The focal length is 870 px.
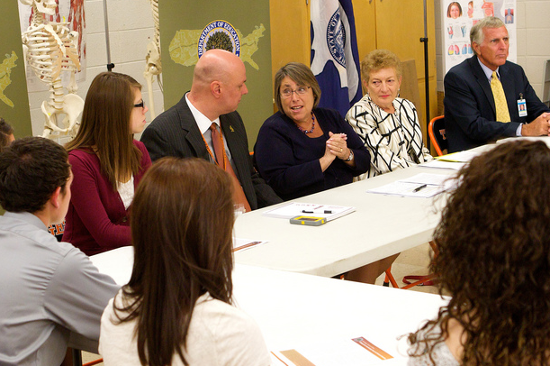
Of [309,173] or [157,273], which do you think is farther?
[309,173]

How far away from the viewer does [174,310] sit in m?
1.60

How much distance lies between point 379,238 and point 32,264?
1.30m

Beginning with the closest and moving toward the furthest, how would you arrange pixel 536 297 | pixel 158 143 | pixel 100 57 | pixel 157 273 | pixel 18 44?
pixel 536 297, pixel 157 273, pixel 158 143, pixel 18 44, pixel 100 57

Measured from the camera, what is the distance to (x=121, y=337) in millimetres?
1679

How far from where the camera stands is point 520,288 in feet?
3.97

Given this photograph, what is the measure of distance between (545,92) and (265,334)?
17.6 feet

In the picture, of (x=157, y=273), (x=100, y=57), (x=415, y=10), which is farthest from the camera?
(x=415, y=10)

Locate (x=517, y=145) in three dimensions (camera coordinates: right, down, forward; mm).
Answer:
(346, -53, 1256)

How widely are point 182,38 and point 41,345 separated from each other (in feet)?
10.4

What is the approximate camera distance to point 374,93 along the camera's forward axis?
4.33 meters

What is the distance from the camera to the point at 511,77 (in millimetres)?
4904

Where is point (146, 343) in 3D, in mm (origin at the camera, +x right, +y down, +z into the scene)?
(-242, 301, 1622)

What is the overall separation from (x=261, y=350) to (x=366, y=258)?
1217 mm

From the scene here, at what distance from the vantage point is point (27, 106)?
438cm

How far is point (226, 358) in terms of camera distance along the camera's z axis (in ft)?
5.16

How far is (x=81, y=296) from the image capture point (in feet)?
6.68

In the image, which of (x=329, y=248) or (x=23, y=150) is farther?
(x=329, y=248)

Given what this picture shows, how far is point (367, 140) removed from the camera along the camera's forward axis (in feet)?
14.2

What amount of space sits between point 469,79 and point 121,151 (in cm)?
229

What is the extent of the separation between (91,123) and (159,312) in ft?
5.82

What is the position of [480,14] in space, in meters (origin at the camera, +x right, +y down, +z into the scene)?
(1.47, -1.20, 6.28)

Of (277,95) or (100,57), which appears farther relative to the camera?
(100,57)
